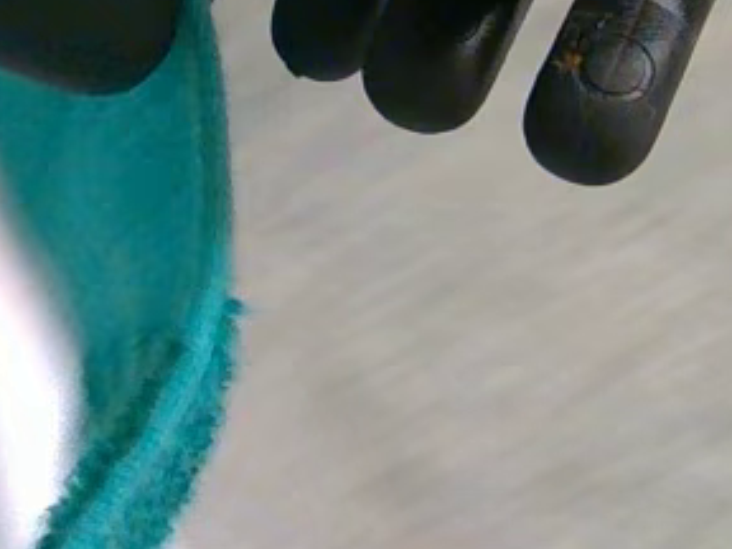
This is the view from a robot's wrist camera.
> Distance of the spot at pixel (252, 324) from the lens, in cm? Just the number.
64.3
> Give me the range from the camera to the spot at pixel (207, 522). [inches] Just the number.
25.7
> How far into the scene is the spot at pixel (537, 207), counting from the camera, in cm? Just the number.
62.1
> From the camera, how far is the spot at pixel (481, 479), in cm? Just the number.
63.4
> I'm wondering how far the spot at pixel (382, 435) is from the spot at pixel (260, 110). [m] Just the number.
0.218
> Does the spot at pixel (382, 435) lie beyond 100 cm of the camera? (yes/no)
no
